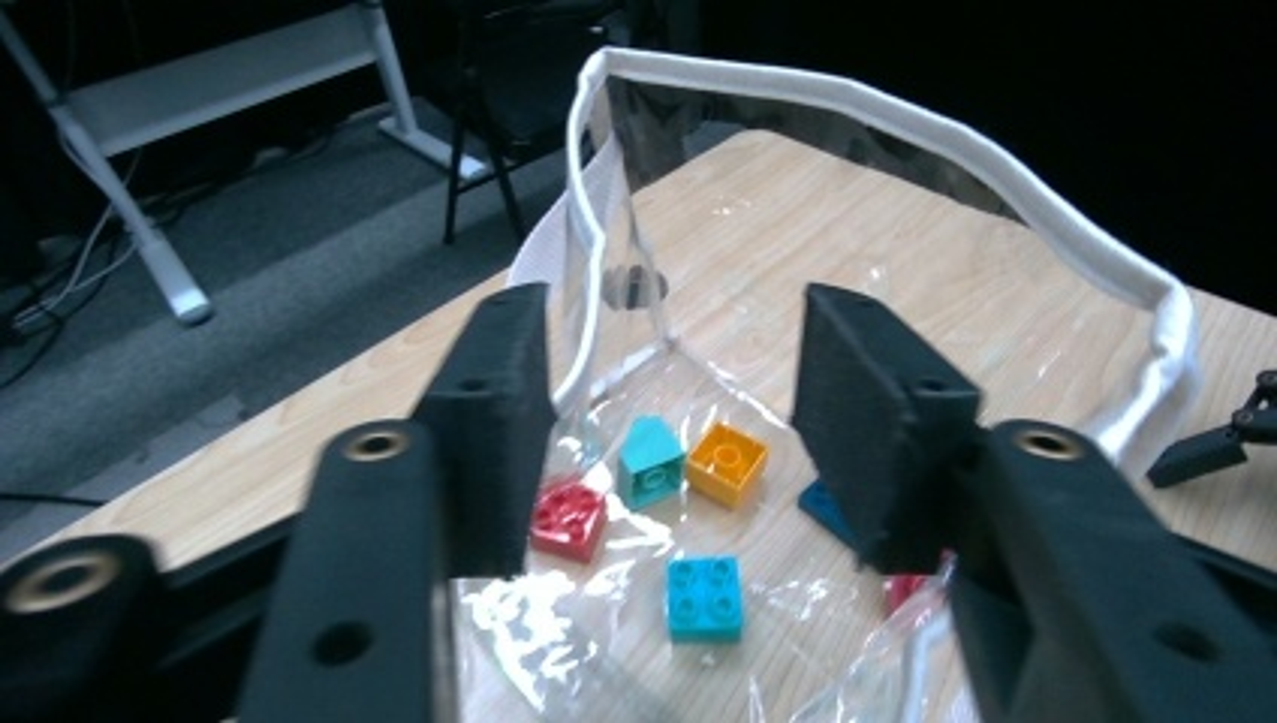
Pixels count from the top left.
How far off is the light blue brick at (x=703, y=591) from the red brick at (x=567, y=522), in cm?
I get 7.1 cm.
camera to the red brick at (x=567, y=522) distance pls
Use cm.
The depth is 31.0 cm.
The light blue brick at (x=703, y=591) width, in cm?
3.2 cm
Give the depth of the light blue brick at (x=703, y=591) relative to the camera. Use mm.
Estimated at 282 mm.
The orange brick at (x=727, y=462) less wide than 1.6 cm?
nope
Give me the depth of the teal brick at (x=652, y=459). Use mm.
About 319 mm from the camera.
